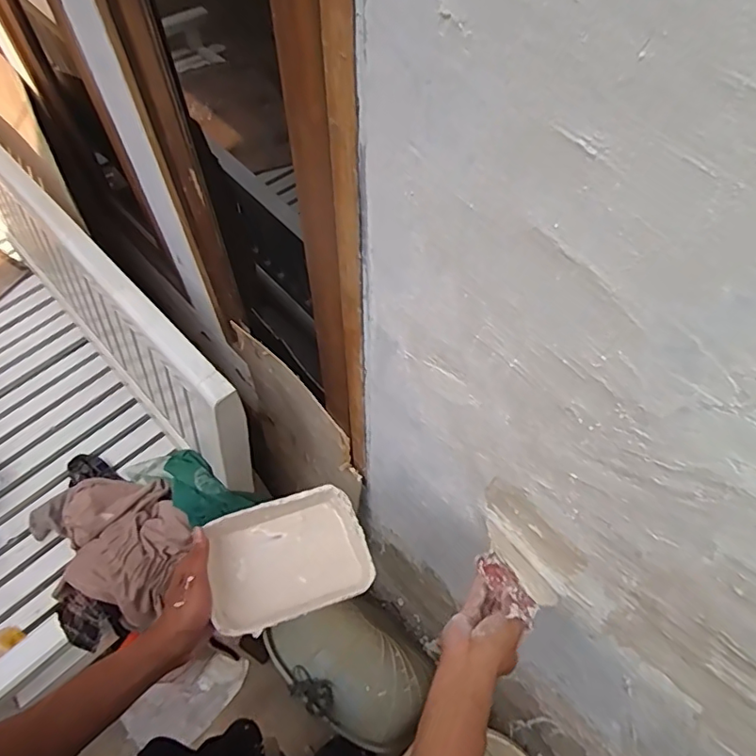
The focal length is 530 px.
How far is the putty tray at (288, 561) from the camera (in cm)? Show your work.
Edges: (210, 585), (364, 533)
True span ≈ 17.9 cm
Span in the image = √((364 − 210)² + (585 − 533)²) = 163 px
Depth = focal length × true span / span in the image = 530 × 17.9 / 163 = 58.2 cm
